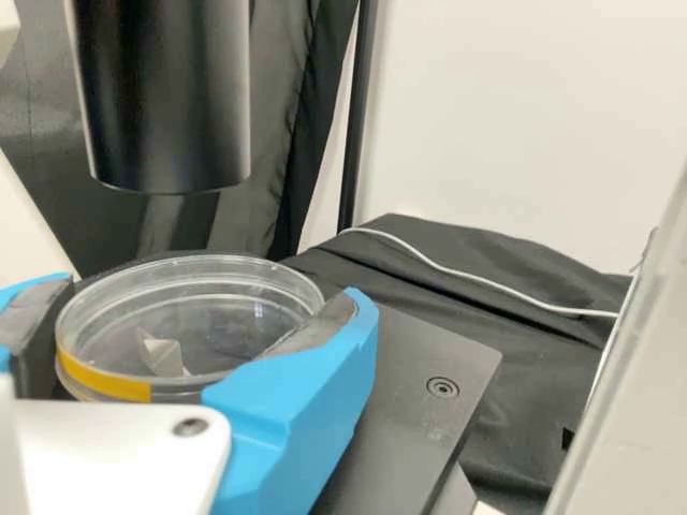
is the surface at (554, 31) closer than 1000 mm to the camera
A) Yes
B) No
A

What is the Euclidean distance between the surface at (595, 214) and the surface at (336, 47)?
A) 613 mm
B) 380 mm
A

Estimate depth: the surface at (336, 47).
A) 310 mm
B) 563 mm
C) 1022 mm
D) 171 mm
C

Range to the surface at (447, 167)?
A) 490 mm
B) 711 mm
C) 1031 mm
C

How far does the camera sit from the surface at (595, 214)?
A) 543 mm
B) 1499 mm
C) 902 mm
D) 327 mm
C

